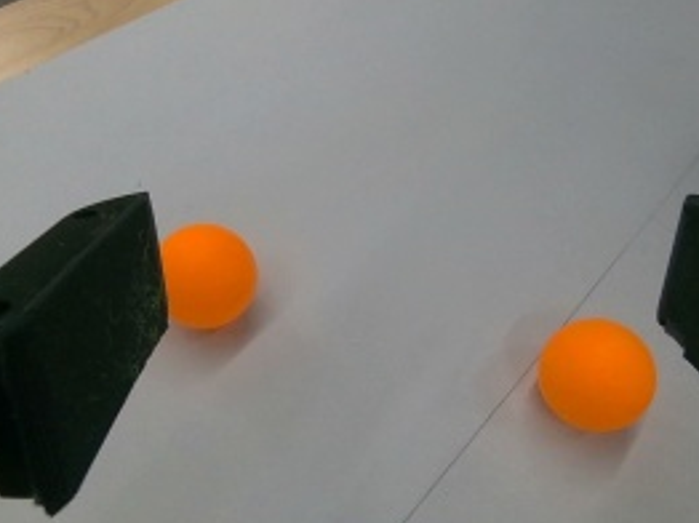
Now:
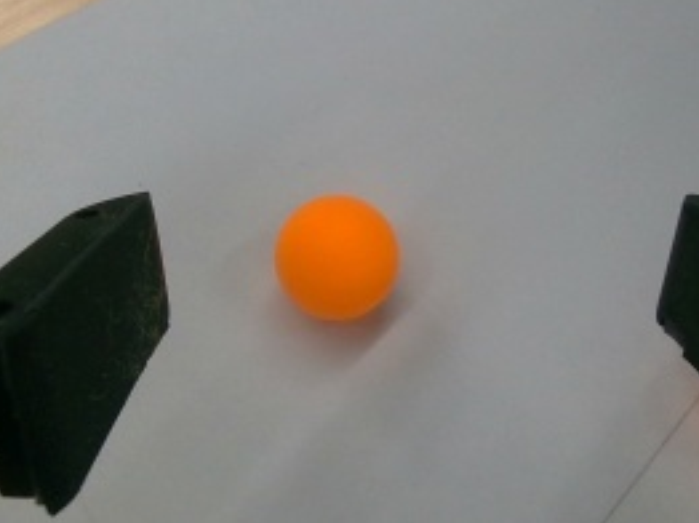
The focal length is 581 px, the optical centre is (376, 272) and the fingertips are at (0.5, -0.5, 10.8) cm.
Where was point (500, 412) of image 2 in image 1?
[348, 400]
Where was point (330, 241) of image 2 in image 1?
[192, 259]
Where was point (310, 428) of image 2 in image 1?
[181, 421]
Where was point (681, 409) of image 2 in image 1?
[505, 390]
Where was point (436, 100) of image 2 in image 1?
[306, 149]
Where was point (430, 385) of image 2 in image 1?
[289, 381]
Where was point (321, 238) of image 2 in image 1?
[184, 258]
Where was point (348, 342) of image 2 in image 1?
[218, 349]
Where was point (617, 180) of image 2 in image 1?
[462, 208]
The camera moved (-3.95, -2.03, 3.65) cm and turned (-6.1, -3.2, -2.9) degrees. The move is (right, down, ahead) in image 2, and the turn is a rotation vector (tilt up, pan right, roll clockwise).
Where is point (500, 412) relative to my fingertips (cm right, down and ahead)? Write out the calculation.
In image 1: (348, 400)
Lens distortion: small
Without the rotation = (348, 400) rotated by (6.1, 3.2, 2.9) degrees = (376, 336)
Disparity in x = 376 - 500 = -124 px
Pixels from centre = 376 - 376 = 0 px
Depth = (focal length · move right - pixels from centre · move ahead) / disparity = (581 · (-3.95) - 0 · 3.65) / (-124) = (-2294.95 - 0) / (-124) = -2294.95 / (-124) = 18.5 cm
Right of the camera = (x - centre x) · depth / focal length = (500 - 376) · 18.5 / 581 = 3.9 cm
Down from the camera = (y - centre y) · depth / focal length = (412 - 272) · 18.5 / 581 = 4.5 cm
From the fingertips = (right, down, depth) - fingertips = (3.9, 4.5, 18.5) - (0.5, -0.5, 10.8) = (3.4, 5.0, 7.7) cm
Between the fingers? no
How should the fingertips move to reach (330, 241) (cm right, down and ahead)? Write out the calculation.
In image 1: (192, 259)
Lens distortion: small
Without the rotation = (192, 259) rotated by (6.1, 3.2, 2.9) degrees = (228, 189)
Disparity in x = 228 - 330 = -102 px
Pixels from centre = 228 - 376 = -148 px
Depth = (focal length · move right - pixels from centre · move ahead) / disparity = (581 · (-3.95) - (-148) · 3.65) / (-102) = (-2294.95 - (-540.2)) / (-102) = -1754.75 / (-102) = 17.2 cm
Right of the camera = (x - centre x) · depth / focal length = (330 - 376) · 17.2 / 581 = -1.4 cm
Down from the camera = (y - centre y) · depth / focal length = (241 - 272) · 17.2 / 581 = -0.9 cm
From the fingertips = (right, down, depth) - fingertips = (-1.4, -0.9, 17.2) - (0.5, -0.5, 10.8) = (-1.9, -0.4, 6.4) cm
Between the fingers? no
